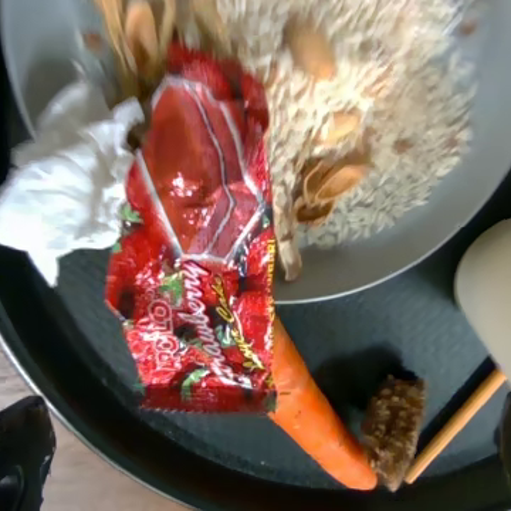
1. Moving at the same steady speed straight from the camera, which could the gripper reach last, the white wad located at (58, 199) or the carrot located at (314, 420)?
The carrot.
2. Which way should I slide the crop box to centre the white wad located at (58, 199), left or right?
Left.
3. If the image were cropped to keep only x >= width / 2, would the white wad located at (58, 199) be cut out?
Yes.
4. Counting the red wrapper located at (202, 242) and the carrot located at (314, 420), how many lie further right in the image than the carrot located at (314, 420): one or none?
None.
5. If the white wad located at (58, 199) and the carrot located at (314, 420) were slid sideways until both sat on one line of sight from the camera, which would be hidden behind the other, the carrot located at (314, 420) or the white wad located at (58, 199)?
The carrot.
